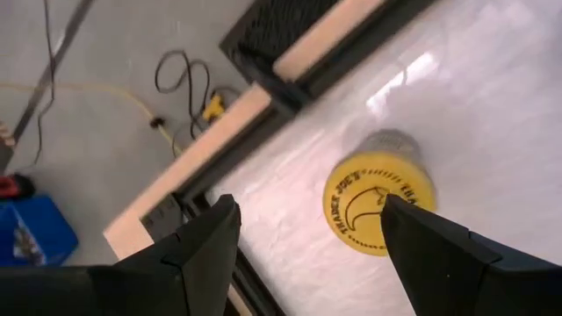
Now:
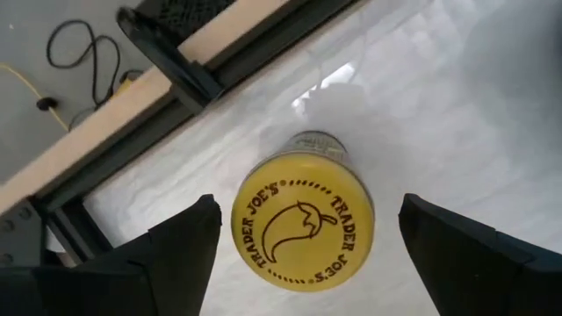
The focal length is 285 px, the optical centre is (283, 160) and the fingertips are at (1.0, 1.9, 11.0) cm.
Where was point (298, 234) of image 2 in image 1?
[373, 210]
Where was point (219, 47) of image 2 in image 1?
[308, 62]
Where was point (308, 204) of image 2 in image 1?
[383, 188]
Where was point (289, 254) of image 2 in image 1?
[365, 225]
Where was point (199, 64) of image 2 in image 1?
[292, 79]
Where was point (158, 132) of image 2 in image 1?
[260, 138]
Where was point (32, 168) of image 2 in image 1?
[170, 172]
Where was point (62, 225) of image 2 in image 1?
[193, 212]
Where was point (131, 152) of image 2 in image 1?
[239, 155]
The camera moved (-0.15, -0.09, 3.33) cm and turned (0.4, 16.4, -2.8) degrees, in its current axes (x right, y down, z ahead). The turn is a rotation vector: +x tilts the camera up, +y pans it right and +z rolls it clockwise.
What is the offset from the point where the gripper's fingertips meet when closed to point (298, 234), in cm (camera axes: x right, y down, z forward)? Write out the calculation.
Same point in image 1: (373, 210)
Lens distortion: small
With the camera's turn undone = (373, 210) rotated by (-0.4, -16.4, 2.8) degrees = (286, 212)
Parallax in y = 212 - 234 = -22 px
Pixels from centre = 212 - 160 = 52 px
Depth = (focal length × move down - pixels from centre × move ahead) / parallax = (285 × (-0.09) - 52 × 3.33) / (-22) = (-25.65 - 173.16) / (-22) = -198.81 / (-22) = 9.0 cm
Right of the camera = (x - centre x) × depth / focal length = (298 - 283) × 9.0 / 285 = 0.5 cm
Down from the camera = (y - centre y) × depth / focal length = (234 - 160) × 9.0 / 285 = 2.3 cm
Offset = (right, down, depth) - fingertips = (0.5, 2.3, 9.0) - (1.0, 1.9, 11.0) = (-0.5, 0.4, -2.0) cm
Between the fingers? yes
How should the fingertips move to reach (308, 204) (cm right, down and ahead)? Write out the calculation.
Same point in image 1: (383, 188)
Lens distortion: small, but the parallax is too slight for a reliable depth
Estimated depth ≈ 8.9 cm
Right of the camera = (x - centre x) × depth / focal length = (308 - 283) × 8.9 / 285 = 0.8 cm
Down from the camera = (y - centre y) × depth / focal length = (204 - 160) × 8.9 / 285 = 1.4 cm
Offset = (right, down, depth) - fingertips = (0.8, 1.4, 8.9) - (1.0, 1.9, 11.0) = (-0.2, -0.5, -2.1) cm
Between the fingers? maybe
